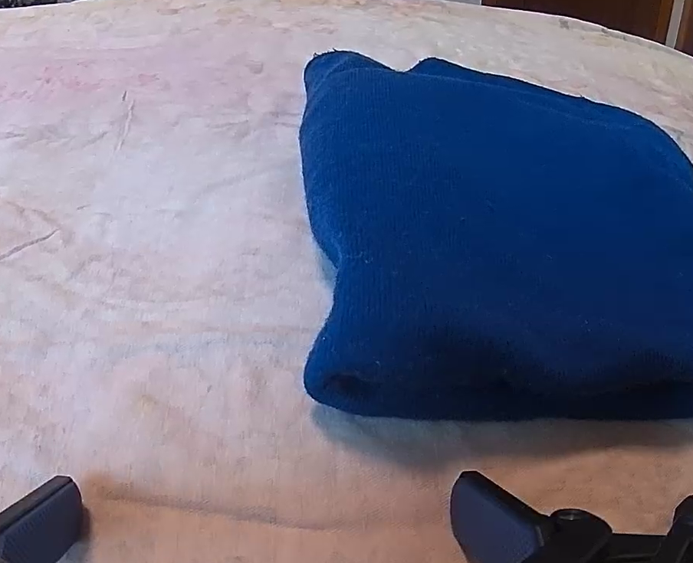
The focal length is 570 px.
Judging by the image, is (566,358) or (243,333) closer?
(566,358)

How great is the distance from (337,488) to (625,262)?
128 mm

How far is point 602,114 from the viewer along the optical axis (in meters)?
0.301

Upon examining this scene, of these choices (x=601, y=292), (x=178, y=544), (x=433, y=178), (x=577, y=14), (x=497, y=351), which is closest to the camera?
(x=178, y=544)

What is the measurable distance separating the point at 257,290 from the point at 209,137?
139 mm

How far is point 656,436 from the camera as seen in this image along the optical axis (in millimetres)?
167

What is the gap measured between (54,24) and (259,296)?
0.541 metres

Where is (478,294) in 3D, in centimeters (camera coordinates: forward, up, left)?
(16.0, -0.3, -3.8)

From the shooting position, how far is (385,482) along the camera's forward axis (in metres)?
0.148

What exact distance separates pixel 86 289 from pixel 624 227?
20.6cm

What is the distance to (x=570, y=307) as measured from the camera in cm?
16.7

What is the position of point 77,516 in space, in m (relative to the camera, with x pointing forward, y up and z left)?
(0.123, -0.058, 0.066)

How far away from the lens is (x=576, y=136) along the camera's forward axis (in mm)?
247

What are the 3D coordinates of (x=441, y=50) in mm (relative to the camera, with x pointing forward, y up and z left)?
(513, 220, -95)

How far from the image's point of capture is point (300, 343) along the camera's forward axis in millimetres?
186

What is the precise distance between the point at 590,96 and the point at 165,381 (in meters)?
0.442

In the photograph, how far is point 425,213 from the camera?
18.7 cm

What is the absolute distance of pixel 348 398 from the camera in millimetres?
158

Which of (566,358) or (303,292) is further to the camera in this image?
(303,292)

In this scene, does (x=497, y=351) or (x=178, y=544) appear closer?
(x=178, y=544)

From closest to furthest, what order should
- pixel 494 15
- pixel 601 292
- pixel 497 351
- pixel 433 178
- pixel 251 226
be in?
pixel 497 351
pixel 601 292
pixel 433 178
pixel 251 226
pixel 494 15

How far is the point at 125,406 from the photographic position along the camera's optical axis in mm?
159

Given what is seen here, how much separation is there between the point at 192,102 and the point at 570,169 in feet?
0.787
